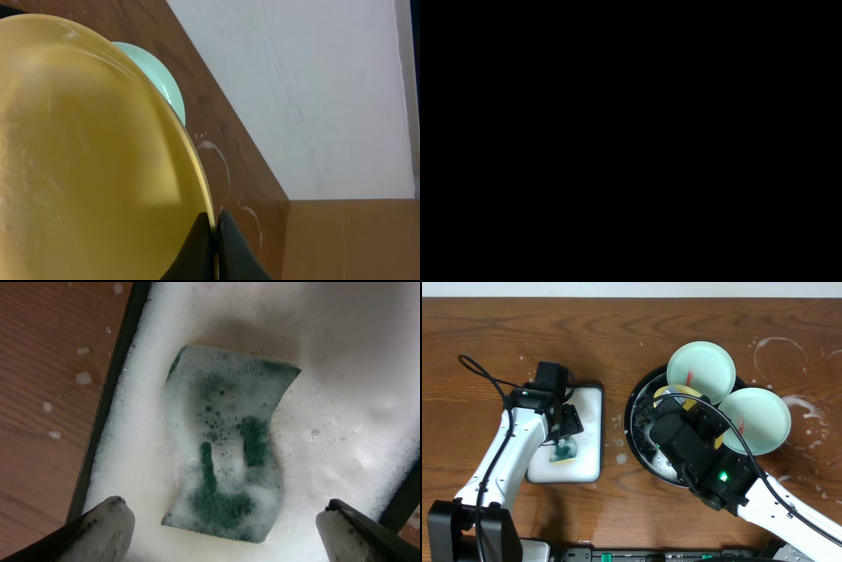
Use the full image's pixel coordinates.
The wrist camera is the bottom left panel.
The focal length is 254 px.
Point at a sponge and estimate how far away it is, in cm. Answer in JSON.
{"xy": [227, 464], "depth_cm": 16.5}
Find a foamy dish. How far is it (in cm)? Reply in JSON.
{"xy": [114, 391], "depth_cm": 18.0}
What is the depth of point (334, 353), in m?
0.159
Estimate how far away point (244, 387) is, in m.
0.153
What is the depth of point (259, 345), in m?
0.163
